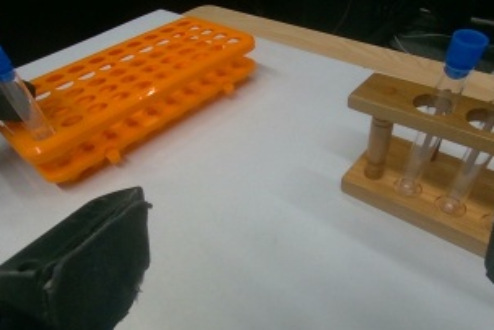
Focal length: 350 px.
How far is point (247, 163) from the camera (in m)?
0.305
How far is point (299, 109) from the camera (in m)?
0.356
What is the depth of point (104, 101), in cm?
30.5
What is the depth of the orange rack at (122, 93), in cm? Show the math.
Actual span ≈ 23.7 cm
Opposite edges: (13, 147), (254, 45)
Span in the image = √((254 - 13)² + (147 - 45)²) = 262 px
Depth = focal length · actual span / span in the image = 350 · 23.7 / 262 = 31.7 cm
